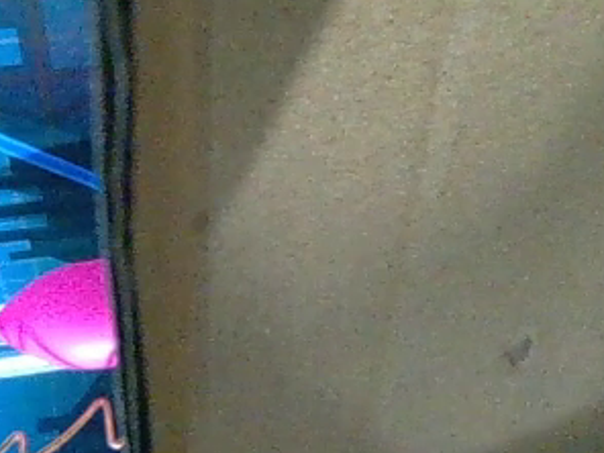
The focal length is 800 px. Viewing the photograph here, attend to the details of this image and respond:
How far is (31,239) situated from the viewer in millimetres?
683

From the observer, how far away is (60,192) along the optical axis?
0.627 metres

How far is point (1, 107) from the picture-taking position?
51.7cm

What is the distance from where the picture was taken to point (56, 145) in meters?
0.569

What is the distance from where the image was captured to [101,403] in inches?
32.15

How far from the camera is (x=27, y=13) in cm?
44.9
